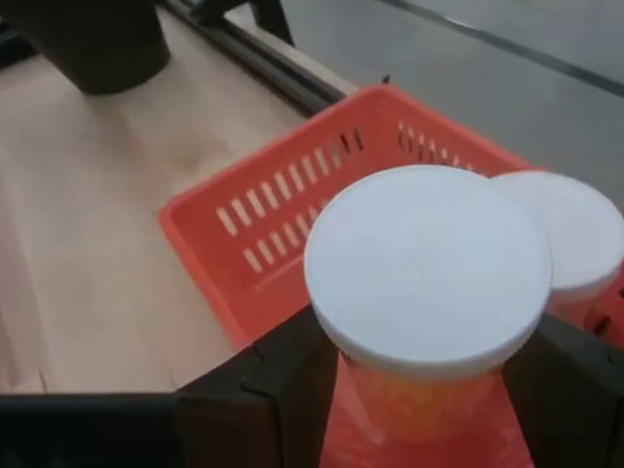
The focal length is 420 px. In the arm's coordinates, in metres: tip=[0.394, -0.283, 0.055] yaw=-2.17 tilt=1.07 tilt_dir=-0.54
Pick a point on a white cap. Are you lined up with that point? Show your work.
White cap: at (428, 267)
Where the gripper would land if lowered straight down: (417, 308)
Error right in the picture ≈ 0.003 m
Error up in the picture ≈ -0.013 m, ignoring height (the point only appears above the landing spot because of the viewpoint)
Picture right, in the arm's axes = (cos(yaw), sin(yaw)) = (cos(-2.17), sin(-2.17)) = (-0.564, -0.826)
Picture up, in the arm's axes = (-sin(yaw), cos(yaw)) = (0.826, -0.564)
Move = error right · picture right + error up · picture up = 0.003 · (-0.564, -0.826) + (-0.013) · (0.826, -0.564) = (-0.012, 0.005) m
Goal = tip + move = (0.394, -0.283) + (-0.012, 0.005) = (0.382, -0.278) m
Distance to move = √((-0.012)² + 0.005²) = 0.013 m
Lined up (within 0.02 m)? 0.013 < 0.02, so yes
